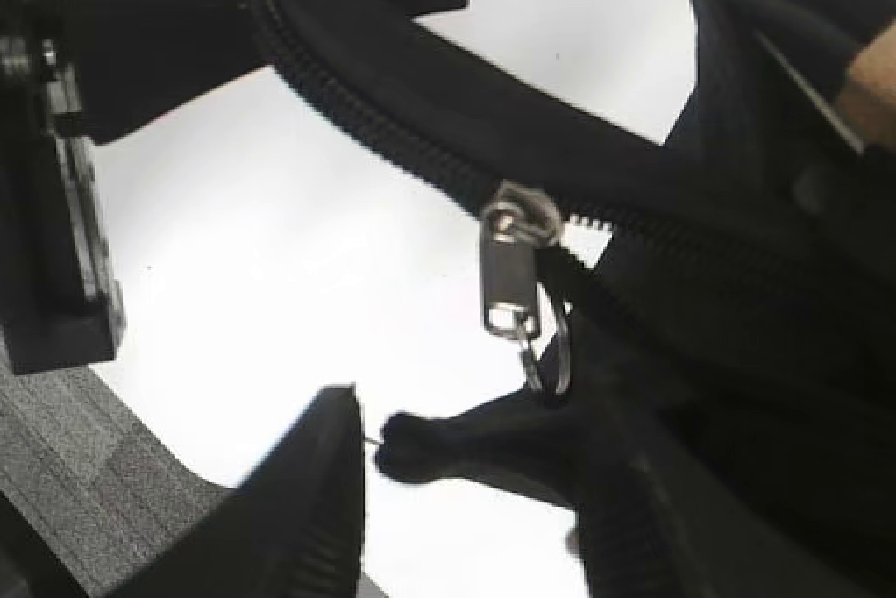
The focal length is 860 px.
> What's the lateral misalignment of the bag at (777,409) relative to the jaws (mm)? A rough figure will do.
47 millimetres to the right
